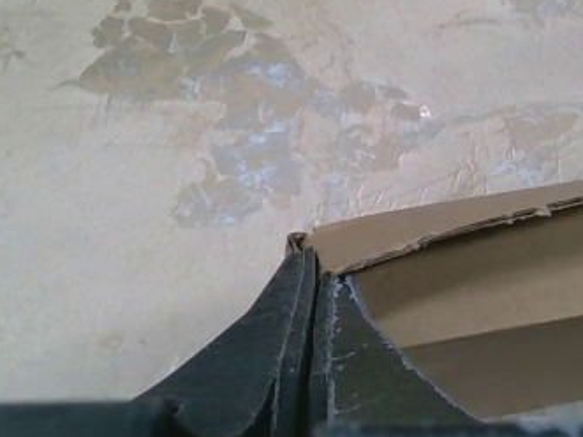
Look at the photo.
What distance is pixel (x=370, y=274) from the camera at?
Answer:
~14.9 cm
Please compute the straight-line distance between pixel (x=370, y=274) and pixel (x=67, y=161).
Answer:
~20.2 cm
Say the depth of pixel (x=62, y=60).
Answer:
~33.3 cm
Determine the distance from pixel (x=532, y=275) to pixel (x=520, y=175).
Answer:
~17.4 cm
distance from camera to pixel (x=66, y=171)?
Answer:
~30.9 cm
